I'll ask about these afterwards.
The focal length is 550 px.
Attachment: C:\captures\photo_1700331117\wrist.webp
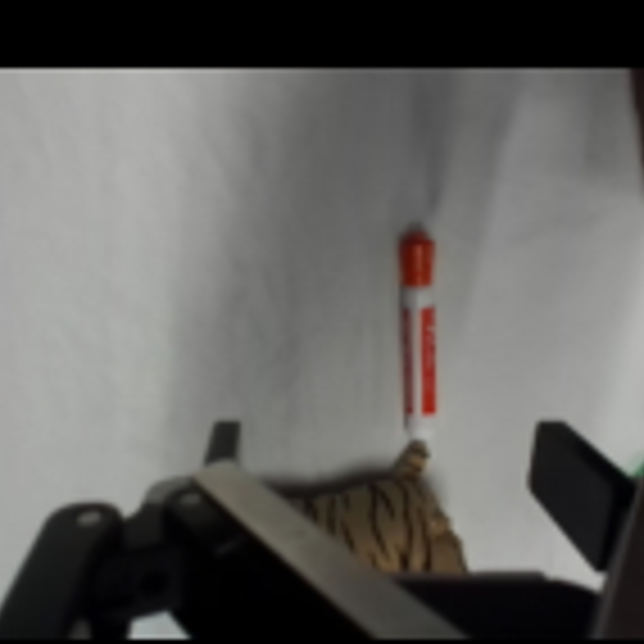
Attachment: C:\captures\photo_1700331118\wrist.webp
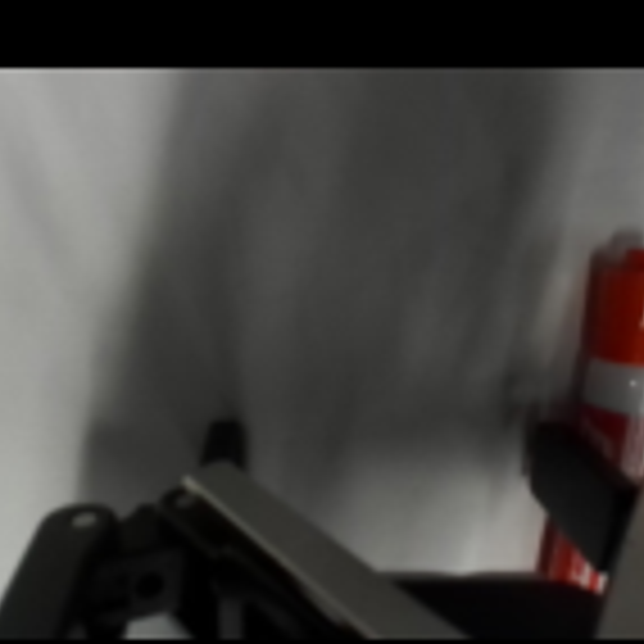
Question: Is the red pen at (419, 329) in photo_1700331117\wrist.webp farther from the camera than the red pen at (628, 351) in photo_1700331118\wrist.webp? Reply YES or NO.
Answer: YES

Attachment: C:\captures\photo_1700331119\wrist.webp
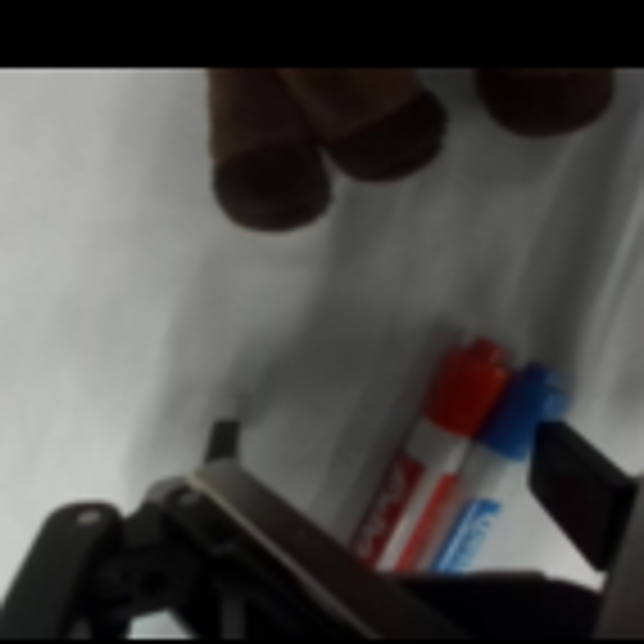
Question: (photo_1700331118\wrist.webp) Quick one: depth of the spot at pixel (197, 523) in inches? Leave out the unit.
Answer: 3.8

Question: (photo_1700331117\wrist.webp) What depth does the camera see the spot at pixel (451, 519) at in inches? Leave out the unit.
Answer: 14.3

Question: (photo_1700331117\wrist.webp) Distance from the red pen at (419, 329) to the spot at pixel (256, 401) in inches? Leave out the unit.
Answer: 4.3

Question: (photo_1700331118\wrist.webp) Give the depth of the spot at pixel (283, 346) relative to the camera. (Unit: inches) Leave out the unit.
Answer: 5.7

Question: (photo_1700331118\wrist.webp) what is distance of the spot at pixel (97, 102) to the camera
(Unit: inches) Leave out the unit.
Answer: 5.0

